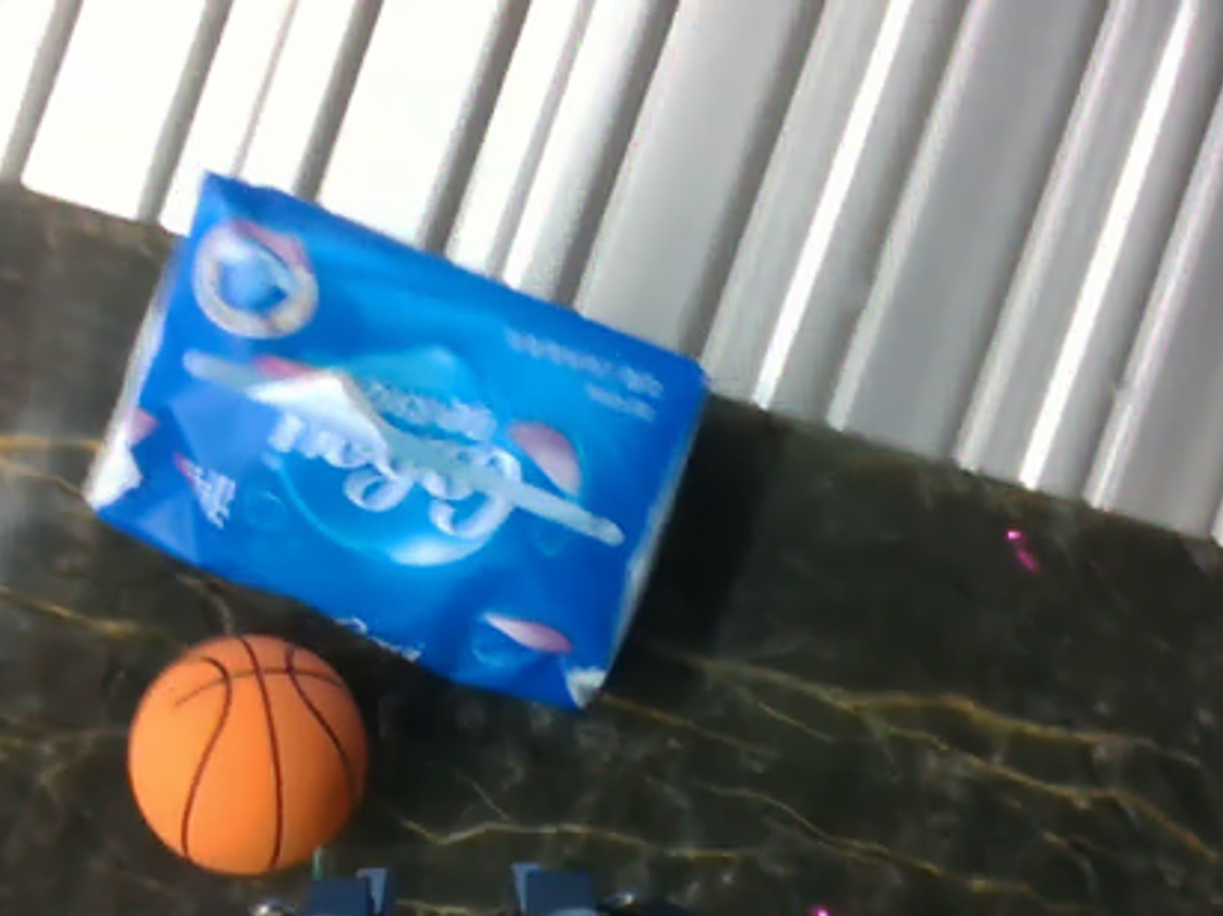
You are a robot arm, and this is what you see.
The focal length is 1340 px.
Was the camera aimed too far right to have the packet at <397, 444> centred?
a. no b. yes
b
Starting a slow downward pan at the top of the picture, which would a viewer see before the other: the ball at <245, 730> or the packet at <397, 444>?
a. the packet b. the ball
a
